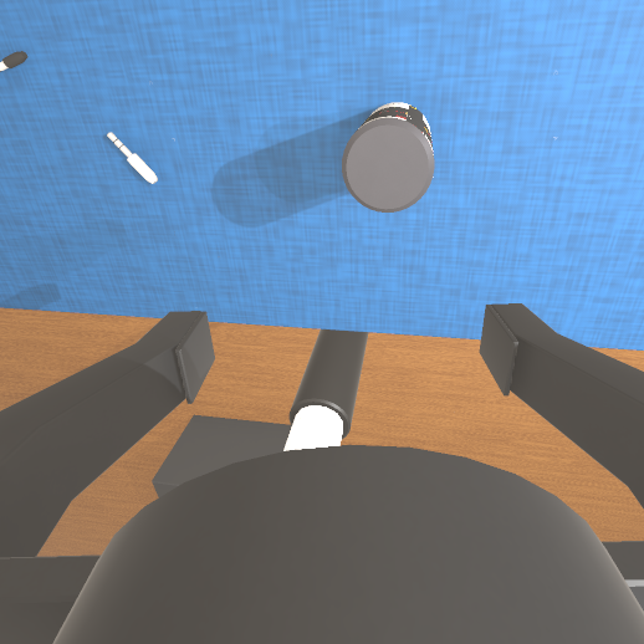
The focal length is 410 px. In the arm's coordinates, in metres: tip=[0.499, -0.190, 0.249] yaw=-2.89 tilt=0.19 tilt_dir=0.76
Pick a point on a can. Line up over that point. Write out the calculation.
Can: at (389, 159)
Where the gripper would land: (388, 177)
Offset right in the picture ≈ 0.000 m
Offset up in the picture ≈ 0.011 m
Picture right, in the arm's axes = (cos(yaw), sin(yaw)) = (cos(-2.89), sin(-2.89)) = (-0.969, -0.249)
Picture up, in the arm's axes = (-sin(yaw), cos(yaw)) = (0.249, -0.969)
Move = offset right × picture right + offset up × picture up = 0.000 × (-0.969, -0.249) + 0.011 × (0.249, -0.969) = (0.003, -0.011) m
Target = tip + move = (0.499, -0.190) + (0.003, -0.011) = (0.502, -0.201) m
Length of the move = √(0.003² + (-0.011)²) = 0.011 m
Lined up before moving (within 0.02 m)? 0.011 < 0.02, so yes
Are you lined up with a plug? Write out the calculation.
Plug: at (134, 161)
Where the gripper would land: (388, 177)
Offset right in the picture ≈ -0.276 m
Offset up in the picture ≈ -0.017 m (measured in the arm's xy plane; from this camera angle, the point appears above the landing spot)
Picture right, in the arm's axes = (cos(yaw), sin(yaw)) = (cos(-2.89), sin(-2.89)) = (-0.969, -0.249)
Picture up, in the arm's axes = (-sin(yaw), cos(yaw)) = (0.249, -0.969)
Move = offset right × picture right + offset up × picture up = -0.276 × (-0.969, -0.249) + (-0.017) × (0.249, -0.969) = (0.263, 0.085) m
Target = tip + move = (0.499, -0.190) + (0.263, 0.085) = (0.762, -0.105) m
Length of the move = √(0.263² + 0.085²) = 0.276 m
Lined up (within 0.02 m)? 0.276 ≥ 0.02, so no
